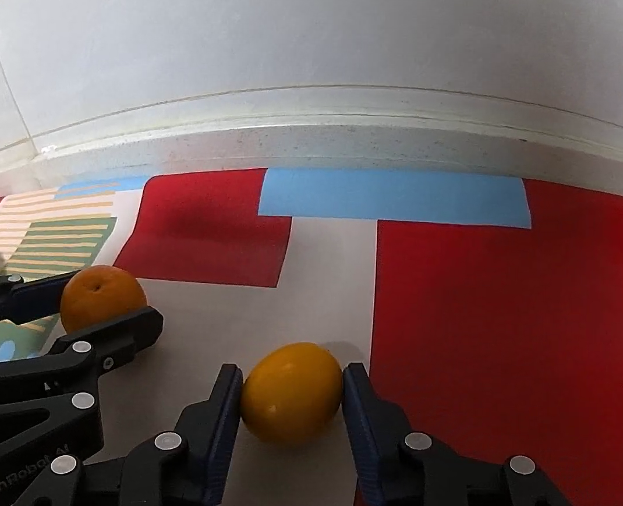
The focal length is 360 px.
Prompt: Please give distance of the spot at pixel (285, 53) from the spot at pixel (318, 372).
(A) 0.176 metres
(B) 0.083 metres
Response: (A)

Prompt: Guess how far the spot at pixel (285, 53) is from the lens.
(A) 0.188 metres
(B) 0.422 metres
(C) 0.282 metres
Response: (A)

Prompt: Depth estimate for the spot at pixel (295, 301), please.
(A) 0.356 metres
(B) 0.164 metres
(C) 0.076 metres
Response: (B)

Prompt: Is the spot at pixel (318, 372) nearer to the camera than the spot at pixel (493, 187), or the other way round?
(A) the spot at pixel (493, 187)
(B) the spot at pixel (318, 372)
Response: (B)

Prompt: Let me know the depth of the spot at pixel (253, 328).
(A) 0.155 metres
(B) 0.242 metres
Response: (A)

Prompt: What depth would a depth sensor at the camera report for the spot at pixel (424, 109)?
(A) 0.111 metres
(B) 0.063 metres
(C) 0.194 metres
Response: (C)

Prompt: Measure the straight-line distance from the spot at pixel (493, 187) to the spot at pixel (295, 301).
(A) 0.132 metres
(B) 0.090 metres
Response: (A)

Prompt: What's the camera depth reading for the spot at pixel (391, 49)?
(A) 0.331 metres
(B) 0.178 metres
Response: (B)

